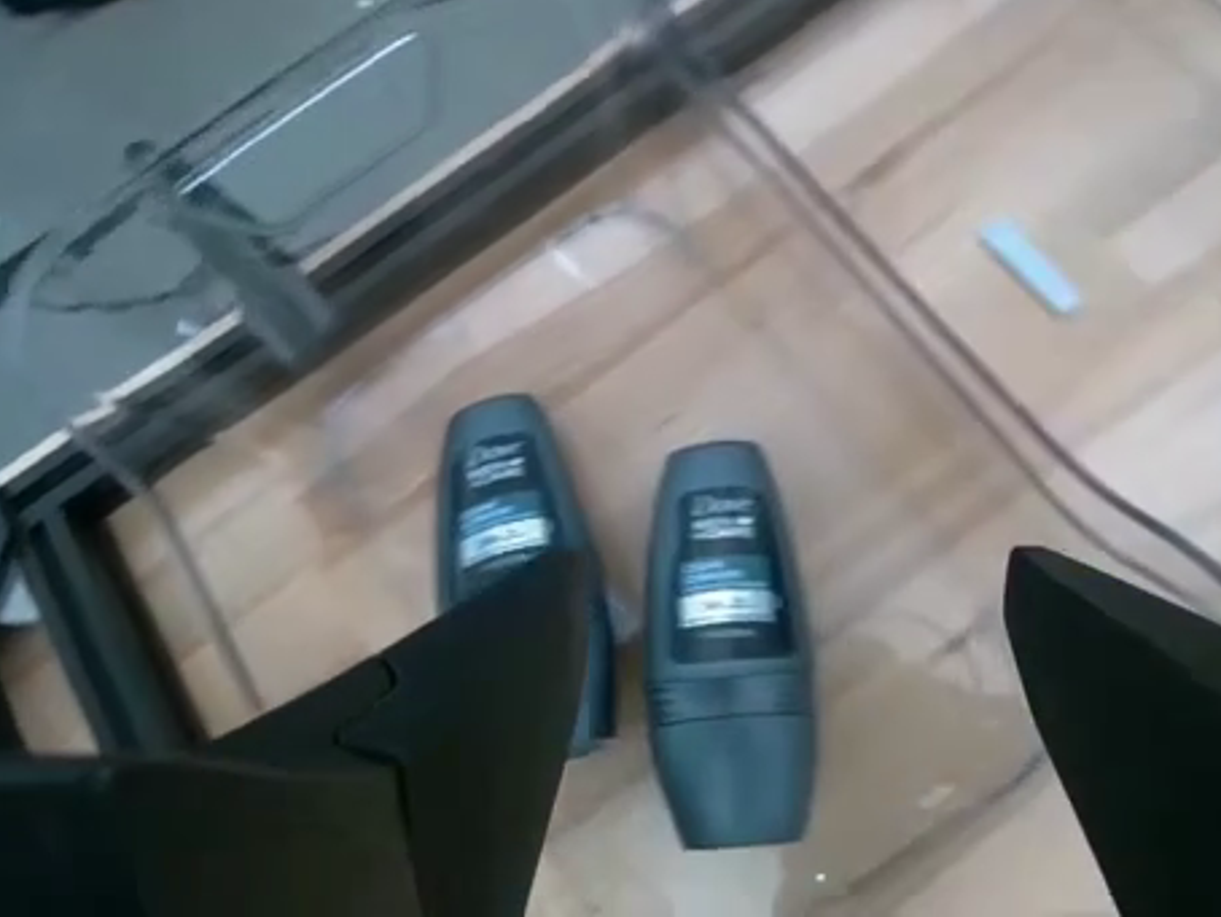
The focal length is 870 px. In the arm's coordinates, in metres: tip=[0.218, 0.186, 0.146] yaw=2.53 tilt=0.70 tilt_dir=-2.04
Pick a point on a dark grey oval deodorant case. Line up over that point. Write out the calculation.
Dark grey oval deodorant case: at (727, 611)
Going straight down, the gripper lands at: (829, 680)
Error right in the picture ≈ -0.025 m
Error up in the picture ≈ 0.014 m
Picture right, in the arm's axes = (cos(yaw), sin(yaw)) = (cos(2.53), sin(2.53)) = (-0.819, 0.574)
Picture up, in the arm's axes = (-sin(yaw), cos(yaw)) = (-0.574, -0.819)
Move = error right × picture right + error up × picture up = -0.025 × (-0.819, 0.574) + 0.014 × (-0.574, -0.819) = (0.012, -0.026) m
New position = tip + move = (0.218, 0.186) + (0.012, -0.026) = (0.230, 0.160) m
Distance to move = √(0.012² + (-0.026)²) = 0.029 m
Lined up already (within 0.02 m)? 0.029 ≥ 0.02, so no
